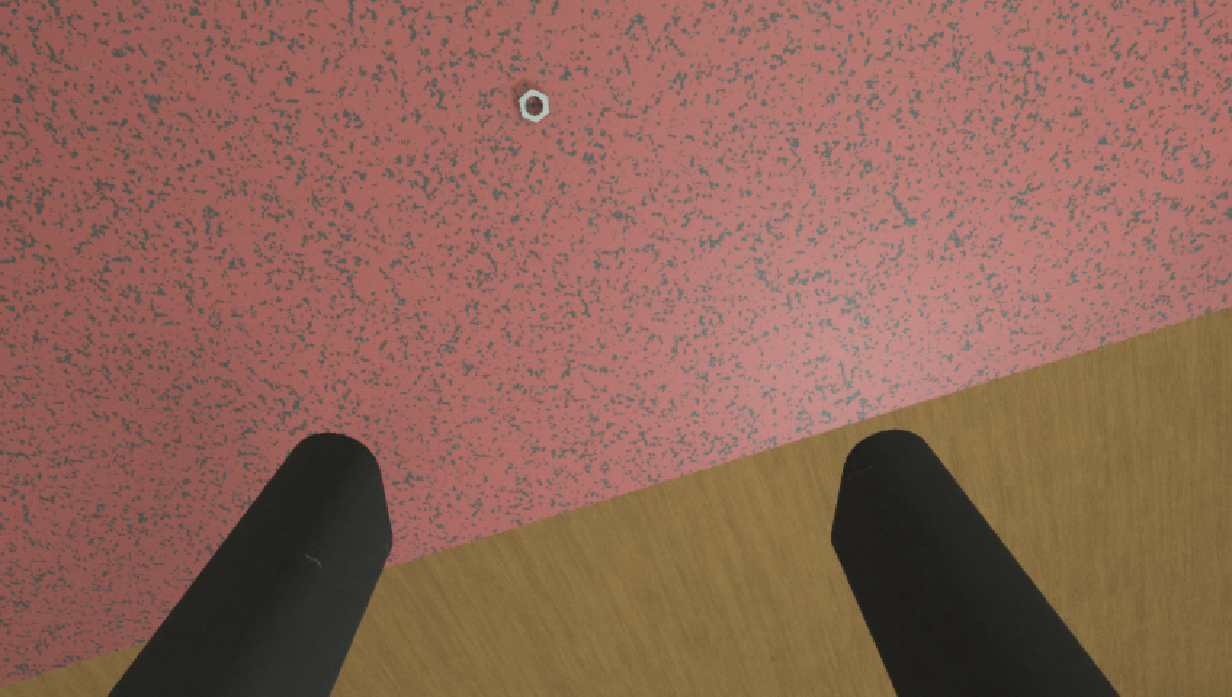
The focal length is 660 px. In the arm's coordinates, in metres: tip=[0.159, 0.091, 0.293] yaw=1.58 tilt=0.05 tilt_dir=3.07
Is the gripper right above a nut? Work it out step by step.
Nut: pixel (525, 108)
Going straight down, the gripper lands at: (609, 182)
Offset right in the picture: about -0.039 m
Offset up in the picture: about 0.035 m
Picture right, in the arm's axes = (cos(yaw), sin(yaw)) = (cos(1.58), sin(1.58)) = (-0.009, 1.000)
Picture up, in the arm's axes = (-sin(yaw), cos(yaw)) = (-1.000, -0.009)
Move = offset right * picture right + offset up * picture up = -0.039 * (-0.009, 1.000) + 0.035 * (-1.000, -0.009) = (-0.035, -0.039) m
Goal = tip + move = (0.159, 0.091) + (-0.035, -0.039) = (0.124, 0.052) m
Distance to move = sqrt((-0.035)^2 + (-0.039)^2) = 0.052 m
Lined up (within 0.02 m)? 0.052 >= 0.02, so no
